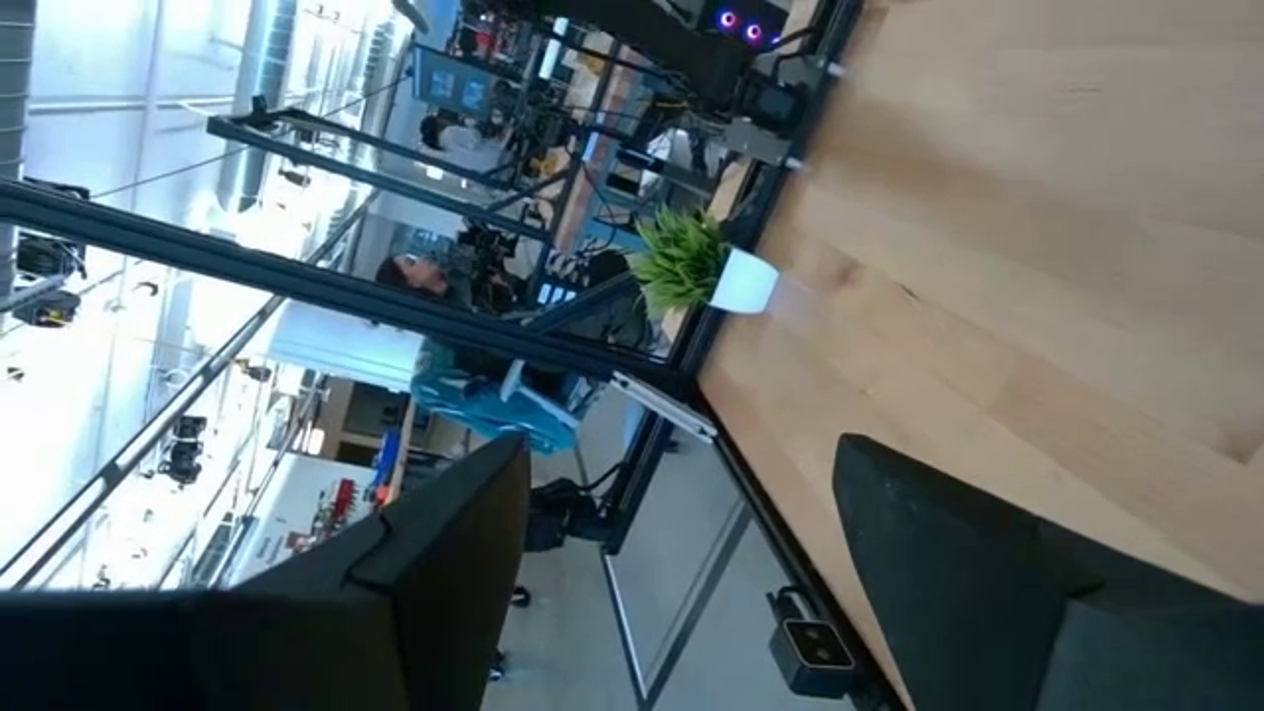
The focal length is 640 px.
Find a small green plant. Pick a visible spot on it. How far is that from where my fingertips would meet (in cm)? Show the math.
Where the fingertips would meet: at (691, 459), depth ~ 10.9 cm
Small green plant: at (678, 267), depth ~ 67.8 cm
Forward = object depth - fingertip depth = 67.8 - 10.9 = 56.9 cm
Right of the fingertips ~ 4.2 cm
Down from the fingertips ~ -10.6 cm
Straight-line distance = sqrt(forward**2 + right**2 + down**2) = sqrt(56.9**2 + 4.2**2 + (-10.6)**2) = 58.0 cm
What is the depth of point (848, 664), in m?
0.448
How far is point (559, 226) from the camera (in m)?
2.068
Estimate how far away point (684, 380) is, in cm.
84.1
